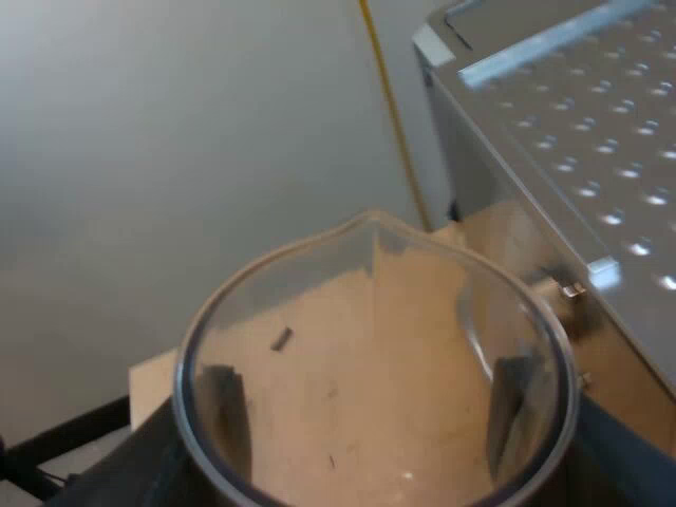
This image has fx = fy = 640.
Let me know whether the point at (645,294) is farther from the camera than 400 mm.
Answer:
no
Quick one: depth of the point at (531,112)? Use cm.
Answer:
29.9 cm
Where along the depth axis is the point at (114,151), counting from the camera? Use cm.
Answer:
102.7 cm
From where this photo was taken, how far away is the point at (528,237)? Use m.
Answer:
0.282 m
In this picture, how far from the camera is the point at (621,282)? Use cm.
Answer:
22.7 cm
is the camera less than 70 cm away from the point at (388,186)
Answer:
no
